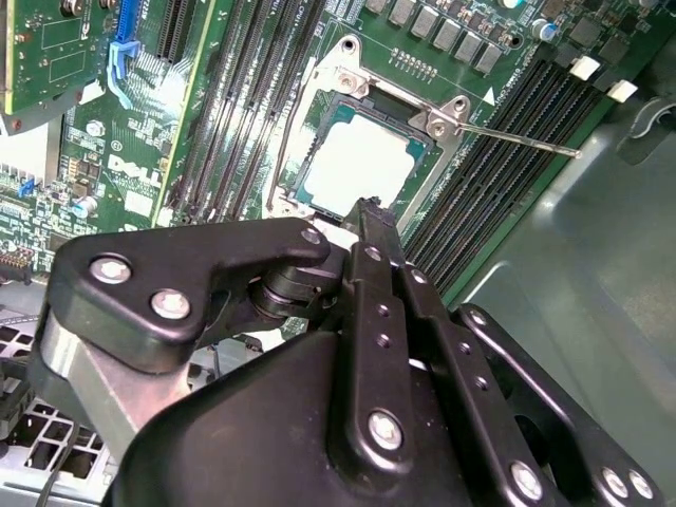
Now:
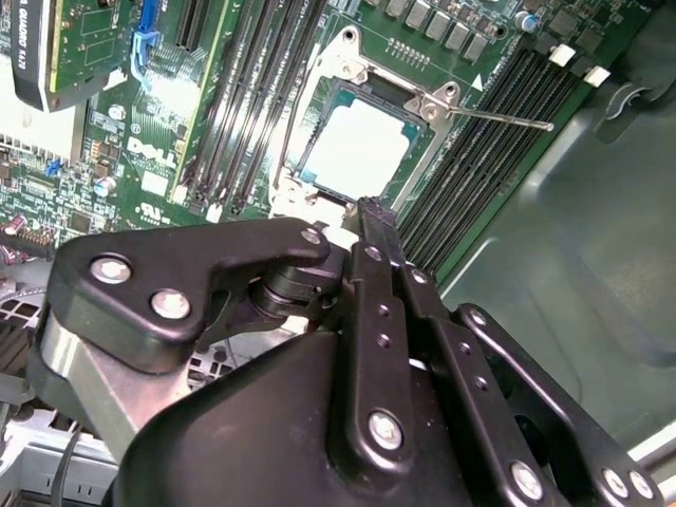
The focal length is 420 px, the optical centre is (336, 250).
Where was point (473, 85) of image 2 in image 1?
[485, 98]
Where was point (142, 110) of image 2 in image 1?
[122, 126]
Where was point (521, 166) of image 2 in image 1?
[535, 186]
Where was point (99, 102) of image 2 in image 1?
[76, 118]
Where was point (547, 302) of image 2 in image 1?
[567, 340]
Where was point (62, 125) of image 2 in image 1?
[35, 142]
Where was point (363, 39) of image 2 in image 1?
[364, 49]
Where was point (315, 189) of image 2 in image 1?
[311, 210]
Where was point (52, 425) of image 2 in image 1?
[28, 463]
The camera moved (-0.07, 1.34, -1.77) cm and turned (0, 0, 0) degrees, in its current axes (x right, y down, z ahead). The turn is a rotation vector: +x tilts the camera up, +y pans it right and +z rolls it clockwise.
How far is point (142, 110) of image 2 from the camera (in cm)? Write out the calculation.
In image 1: (122, 126)
Lens distortion: small
Corrected for the turn = (122, 126) rotated by (0, 0, 0) degrees = (122, 126)
Parallax in x = 122 - 142 = -20 px
Pixels from centre = 122 - 336 = -214 px
Depth = (focal length × move right - pixels from centre × move ahead) / parallax = (420 × (-0.07) - (-214) × (-1.77)) / (-20) = (-29.4 - 378.78) / (-20) = -408.18 / (-20) = 20.4 cm
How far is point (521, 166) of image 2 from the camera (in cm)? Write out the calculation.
In image 1: (535, 186)
Lens distortion: small
Corrected for the turn = (535, 186) rotated by (0, 0, 0) degrees = (535, 186)
Parallax in y = 186 - 166 = 20 px
Pixels from centre = 186 - 250 = -64 px
Depth = (focal length × move down - pixels from centre × move ahead) / parallax = (420 × 1.34 - (-64) × (-1.77)) / 20 = (562.8 - 113.28) / 20 = 449.52 / 20 = 22.5 cm
